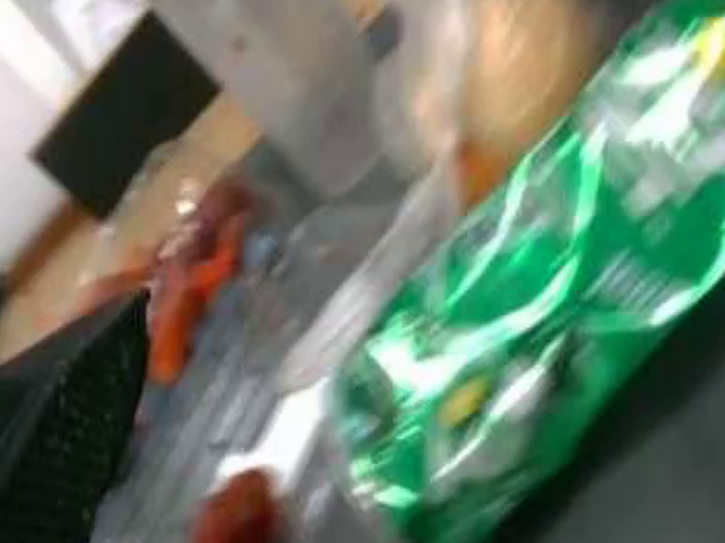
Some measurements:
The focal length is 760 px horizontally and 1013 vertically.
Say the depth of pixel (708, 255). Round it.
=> 19 cm
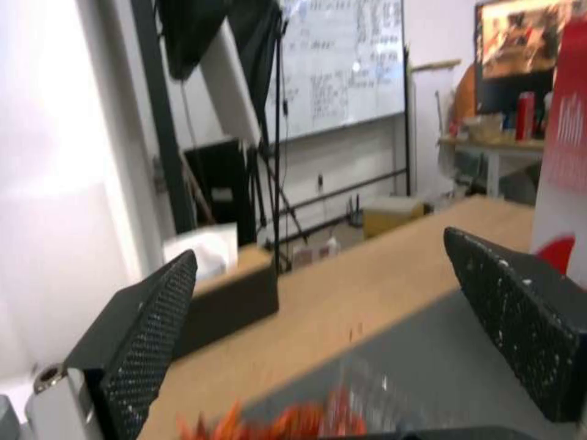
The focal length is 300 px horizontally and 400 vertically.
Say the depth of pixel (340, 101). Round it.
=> 266 cm
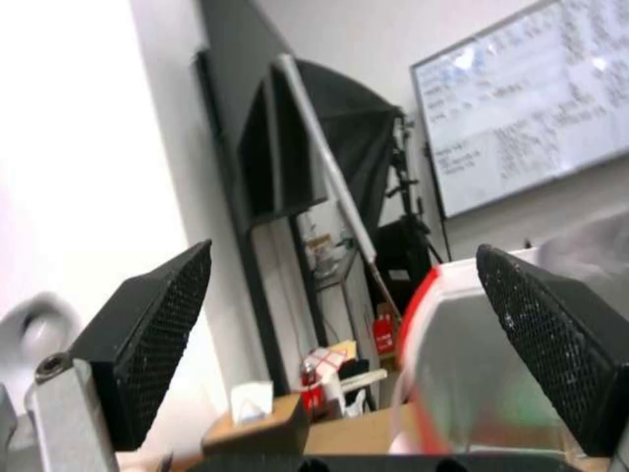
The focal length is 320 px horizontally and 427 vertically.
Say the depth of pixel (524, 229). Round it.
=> 247 cm
